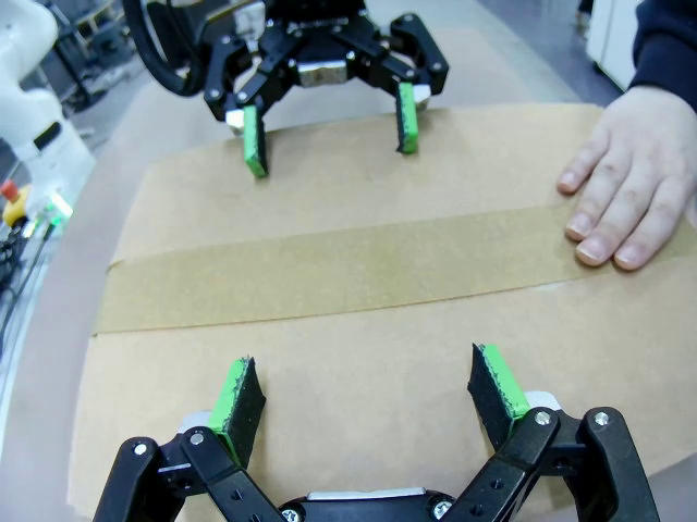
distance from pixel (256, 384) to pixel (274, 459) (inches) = 1
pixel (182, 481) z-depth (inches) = 3
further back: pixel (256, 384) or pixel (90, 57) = pixel (90, 57)
